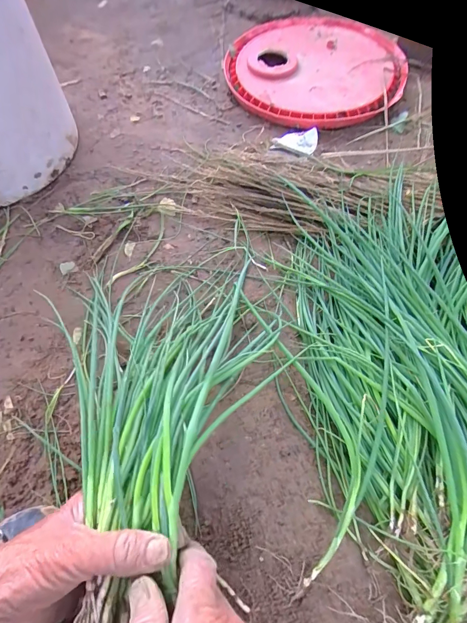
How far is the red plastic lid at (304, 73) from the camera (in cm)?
64.4
